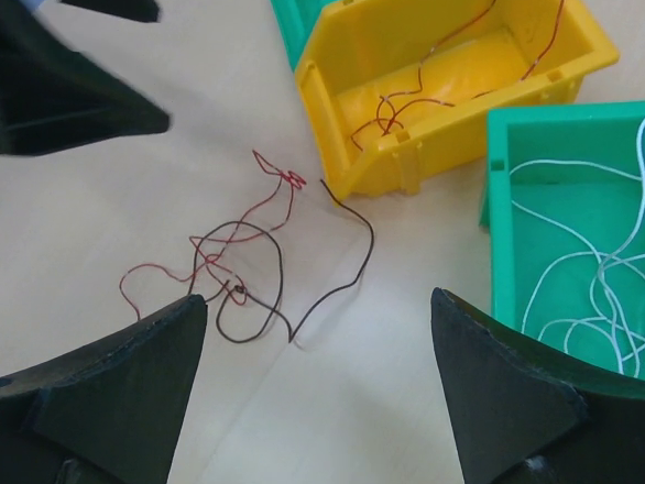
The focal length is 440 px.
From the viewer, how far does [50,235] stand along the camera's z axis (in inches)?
15.82

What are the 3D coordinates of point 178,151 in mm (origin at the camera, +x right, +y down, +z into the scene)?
(-129, -81, 393)

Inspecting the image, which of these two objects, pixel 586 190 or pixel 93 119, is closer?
pixel 93 119

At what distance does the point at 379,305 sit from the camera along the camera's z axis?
0.975 ft

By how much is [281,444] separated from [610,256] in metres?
0.241

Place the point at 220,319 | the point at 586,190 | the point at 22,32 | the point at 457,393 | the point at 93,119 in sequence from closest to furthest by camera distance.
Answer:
the point at 457,393, the point at 22,32, the point at 93,119, the point at 586,190, the point at 220,319

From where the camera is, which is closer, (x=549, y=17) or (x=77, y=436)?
(x=77, y=436)

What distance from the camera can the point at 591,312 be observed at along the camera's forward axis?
10.10 inches

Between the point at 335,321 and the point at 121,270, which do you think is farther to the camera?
the point at 121,270

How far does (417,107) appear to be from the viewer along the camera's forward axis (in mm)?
334

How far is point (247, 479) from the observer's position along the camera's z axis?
283 millimetres

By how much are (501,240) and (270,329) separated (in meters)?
0.174

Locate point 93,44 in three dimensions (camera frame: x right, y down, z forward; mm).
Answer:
(-251, -216, 479)

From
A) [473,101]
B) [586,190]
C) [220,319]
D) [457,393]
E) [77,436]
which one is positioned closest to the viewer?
[77,436]

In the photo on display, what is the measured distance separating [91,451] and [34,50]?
6.63 inches

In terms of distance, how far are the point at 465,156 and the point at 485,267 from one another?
78 millimetres

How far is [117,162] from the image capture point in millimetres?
409

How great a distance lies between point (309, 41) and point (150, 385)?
10.82 inches

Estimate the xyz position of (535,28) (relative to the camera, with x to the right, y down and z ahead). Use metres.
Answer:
(0.143, -0.144, 0.287)

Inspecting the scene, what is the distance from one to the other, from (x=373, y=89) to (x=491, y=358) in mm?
299

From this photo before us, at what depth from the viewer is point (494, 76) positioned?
324mm

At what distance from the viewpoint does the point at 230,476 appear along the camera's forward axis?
286 millimetres

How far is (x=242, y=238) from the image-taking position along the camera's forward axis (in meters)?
0.344
